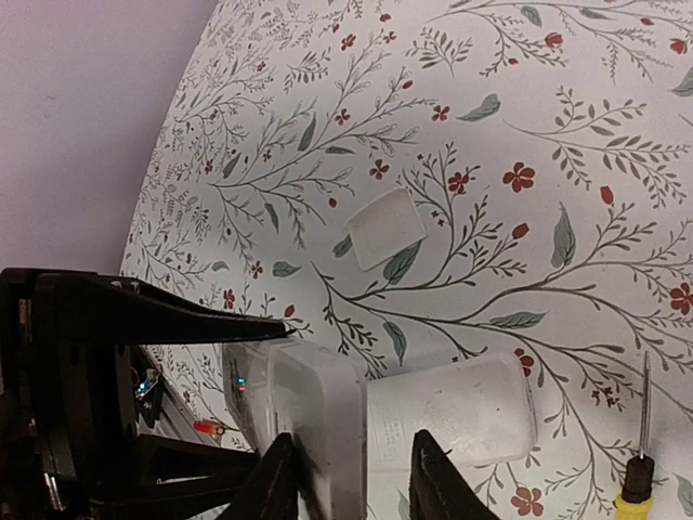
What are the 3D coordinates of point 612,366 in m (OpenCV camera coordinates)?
(0.121, 0.049, 0.134)

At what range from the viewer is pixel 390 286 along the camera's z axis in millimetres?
218

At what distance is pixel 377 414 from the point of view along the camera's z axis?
18.8cm

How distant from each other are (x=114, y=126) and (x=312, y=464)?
643 millimetres

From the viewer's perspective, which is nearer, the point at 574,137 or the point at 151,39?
the point at 574,137

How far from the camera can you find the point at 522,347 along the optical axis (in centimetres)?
16.4

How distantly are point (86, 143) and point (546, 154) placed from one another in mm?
638

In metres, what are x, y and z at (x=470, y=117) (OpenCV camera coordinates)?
(0.073, -0.083, 0.201)

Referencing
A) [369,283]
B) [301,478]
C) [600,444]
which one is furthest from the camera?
[369,283]

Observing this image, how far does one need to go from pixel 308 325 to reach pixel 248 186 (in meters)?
0.149

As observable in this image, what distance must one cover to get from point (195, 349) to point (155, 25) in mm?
560

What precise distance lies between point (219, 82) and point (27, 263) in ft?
1.435

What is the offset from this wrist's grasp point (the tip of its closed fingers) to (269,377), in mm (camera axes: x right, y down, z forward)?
(-27, -14, 20)

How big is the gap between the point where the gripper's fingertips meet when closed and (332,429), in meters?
0.019

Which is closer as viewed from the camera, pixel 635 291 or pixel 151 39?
pixel 635 291

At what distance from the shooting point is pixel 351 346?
8.97 inches

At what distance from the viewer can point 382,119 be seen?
0.242 meters

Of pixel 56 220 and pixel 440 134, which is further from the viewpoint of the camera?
pixel 56 220

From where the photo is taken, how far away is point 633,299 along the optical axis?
0.133 m

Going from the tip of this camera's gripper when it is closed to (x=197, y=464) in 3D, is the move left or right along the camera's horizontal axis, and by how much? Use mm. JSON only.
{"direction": "left", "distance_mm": 67}

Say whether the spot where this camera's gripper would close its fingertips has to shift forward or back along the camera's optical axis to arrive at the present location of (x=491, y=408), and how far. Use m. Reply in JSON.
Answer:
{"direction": "forward", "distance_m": 0.058}

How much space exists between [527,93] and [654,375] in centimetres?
16.1

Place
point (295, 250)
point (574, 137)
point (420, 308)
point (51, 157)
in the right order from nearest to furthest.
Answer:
point (574, 137) → point (420, 308) → point (295, 250) → point (51, 157)

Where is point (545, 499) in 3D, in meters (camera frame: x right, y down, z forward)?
(0.097, 0.119, 0.138)

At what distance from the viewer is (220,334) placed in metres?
0.119

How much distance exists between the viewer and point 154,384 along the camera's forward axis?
37.6 cm

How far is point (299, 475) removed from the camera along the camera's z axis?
71 mm
